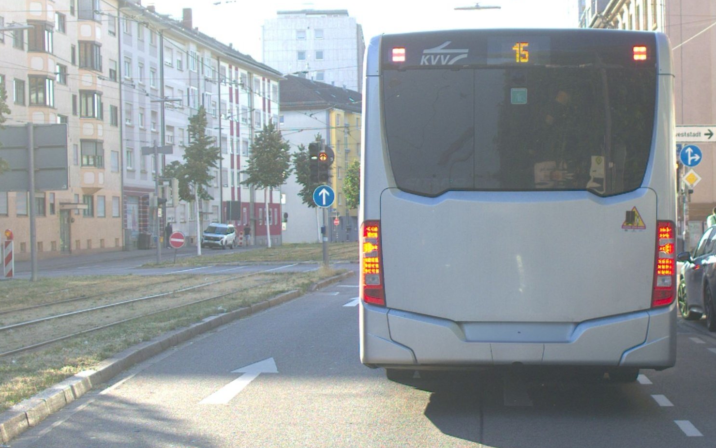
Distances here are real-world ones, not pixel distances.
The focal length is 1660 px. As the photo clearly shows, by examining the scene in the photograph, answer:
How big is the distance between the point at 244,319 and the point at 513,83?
44.1 ft

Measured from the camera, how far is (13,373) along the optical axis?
16.4m

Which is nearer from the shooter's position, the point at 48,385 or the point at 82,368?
the point at 48,385

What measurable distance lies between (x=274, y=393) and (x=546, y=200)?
3.81 metres

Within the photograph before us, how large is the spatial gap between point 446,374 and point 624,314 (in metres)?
1.68

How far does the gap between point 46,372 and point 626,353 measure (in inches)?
246

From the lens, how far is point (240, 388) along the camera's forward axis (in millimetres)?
15670

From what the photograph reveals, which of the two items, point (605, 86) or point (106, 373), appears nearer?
point (605, 86)

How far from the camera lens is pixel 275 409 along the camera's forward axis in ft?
45.6

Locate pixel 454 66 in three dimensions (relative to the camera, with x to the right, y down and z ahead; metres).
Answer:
(0.76, -1.22, 12.92)

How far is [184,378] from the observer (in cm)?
1673

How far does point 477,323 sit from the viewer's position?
1291cm

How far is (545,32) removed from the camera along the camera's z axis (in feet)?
42.7

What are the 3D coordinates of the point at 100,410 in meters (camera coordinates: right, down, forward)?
(-2.16, 1.56, 13.89)

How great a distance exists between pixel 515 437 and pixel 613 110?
266cm

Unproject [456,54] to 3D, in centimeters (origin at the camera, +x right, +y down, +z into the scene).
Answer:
(77, -132, 1299)

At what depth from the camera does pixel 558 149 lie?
42.2 feet

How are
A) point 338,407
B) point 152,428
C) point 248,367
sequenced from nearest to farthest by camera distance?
point 152,428 < point 338,407 < point 248,367

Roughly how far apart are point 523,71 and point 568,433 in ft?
9.16

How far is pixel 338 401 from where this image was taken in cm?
1444

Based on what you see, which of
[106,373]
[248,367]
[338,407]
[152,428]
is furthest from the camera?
[248,367]

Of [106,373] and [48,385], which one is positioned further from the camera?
[106,373]

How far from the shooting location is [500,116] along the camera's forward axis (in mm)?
12900
